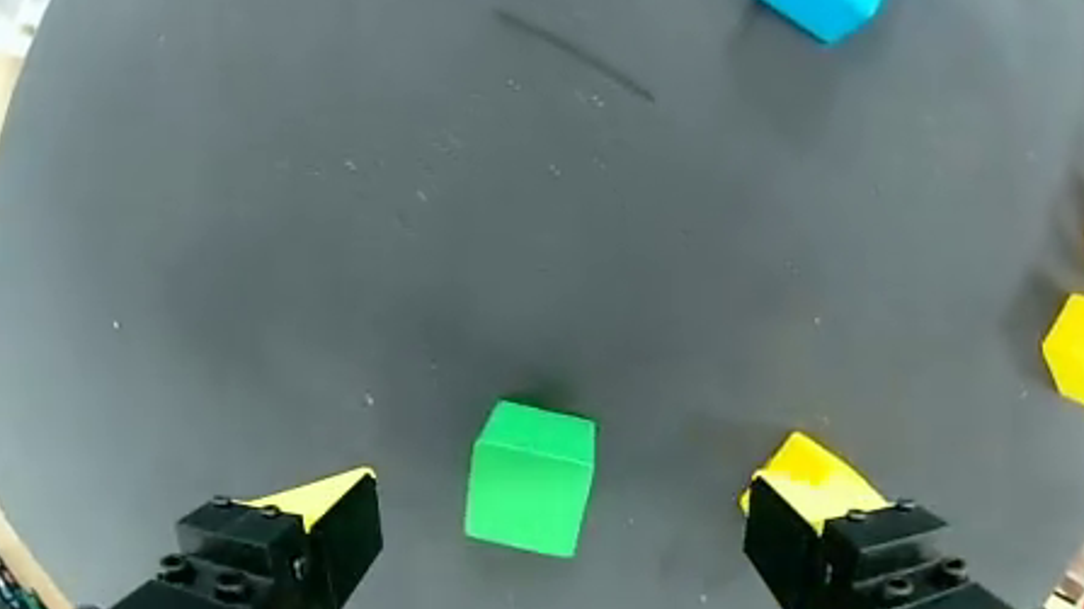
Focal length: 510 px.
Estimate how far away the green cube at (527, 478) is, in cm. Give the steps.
Actual span: about 3.0 cm
Endpoints: (470, 466), (589, 491)
Span in pixels = sqrt((589 - 470)^2 + (491 - 466)^2) = 122 px
Depth = focal length * actual span / span in pixels = 510 * 3.0 / 122 = 12.5 cm
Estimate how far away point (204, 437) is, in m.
0.16
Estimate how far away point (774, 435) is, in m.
0.14
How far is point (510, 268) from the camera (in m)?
0.14
